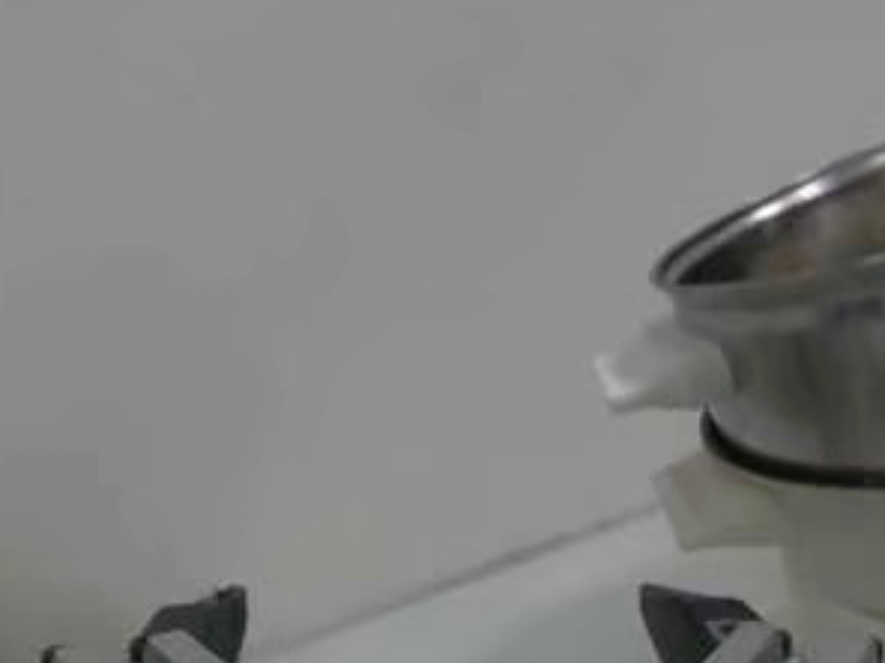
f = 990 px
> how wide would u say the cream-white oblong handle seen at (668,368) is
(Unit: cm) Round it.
Around 4 cm.
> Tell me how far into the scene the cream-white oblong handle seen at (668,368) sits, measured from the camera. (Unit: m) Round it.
Around 0.37 m.
